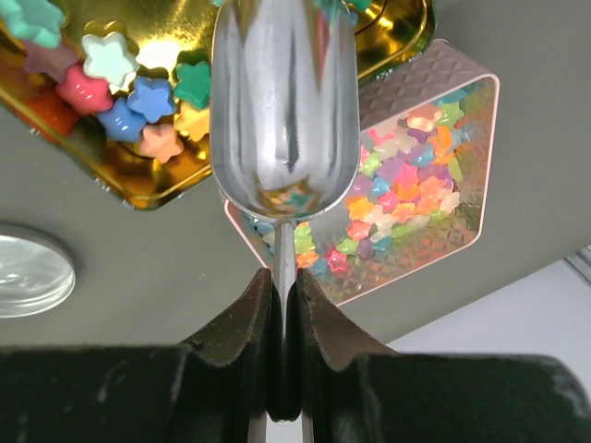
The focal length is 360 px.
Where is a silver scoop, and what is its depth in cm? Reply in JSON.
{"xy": [283, 137], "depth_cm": 11.2}
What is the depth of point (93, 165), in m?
0.17
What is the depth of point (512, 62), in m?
0.25
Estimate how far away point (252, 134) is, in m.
0.11
